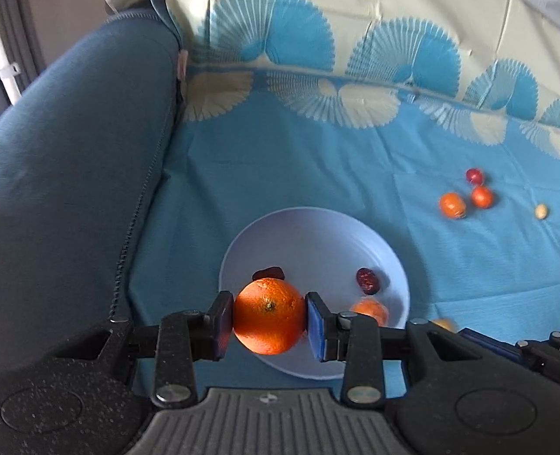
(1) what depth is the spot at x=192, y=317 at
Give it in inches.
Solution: 4.0 inches
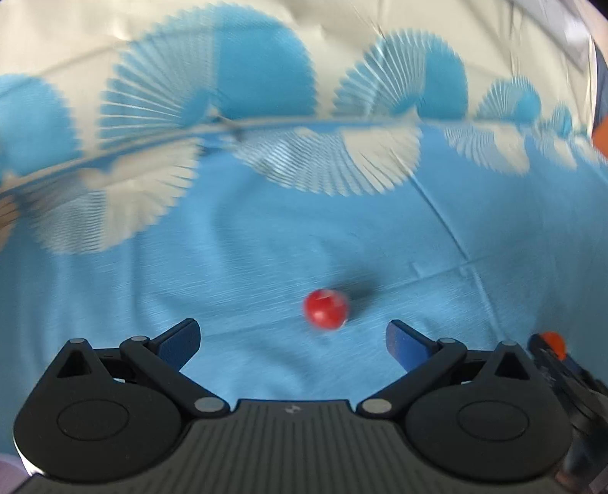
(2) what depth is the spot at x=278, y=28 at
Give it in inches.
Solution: 10.1 inches
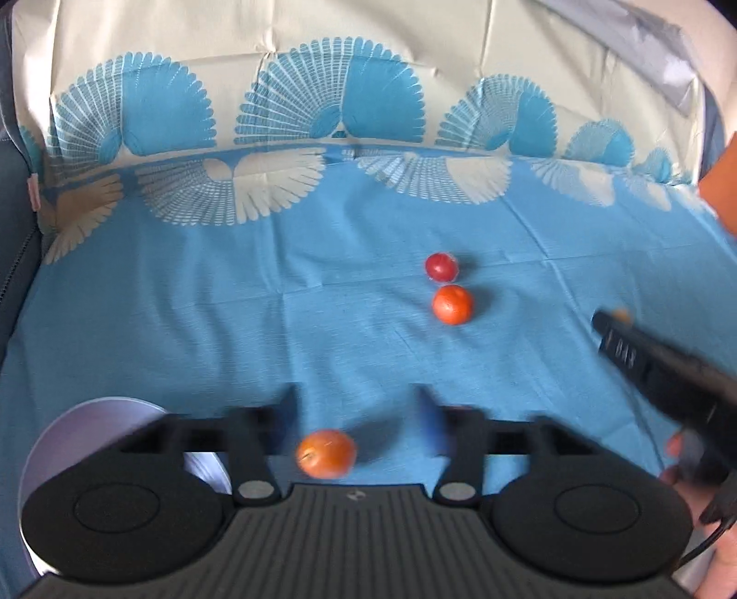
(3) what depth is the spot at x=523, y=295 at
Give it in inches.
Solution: 13.2 inches
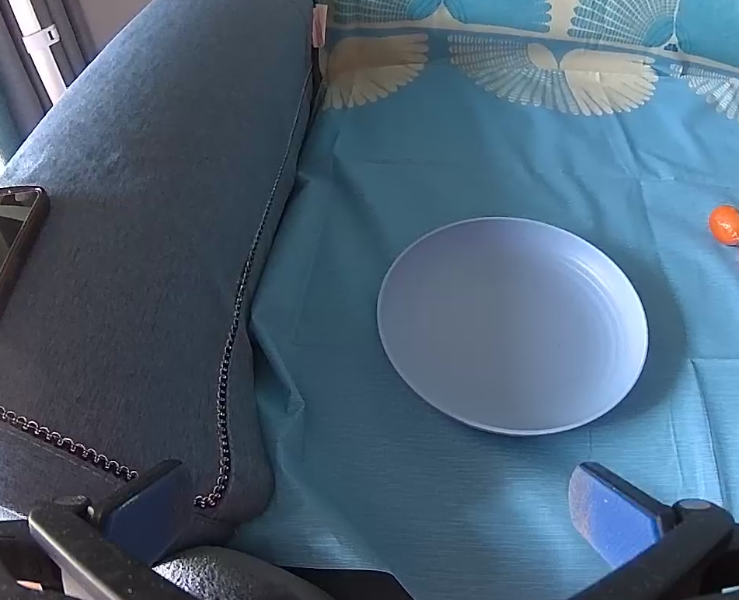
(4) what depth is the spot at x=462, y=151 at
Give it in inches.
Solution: 22.5 inches
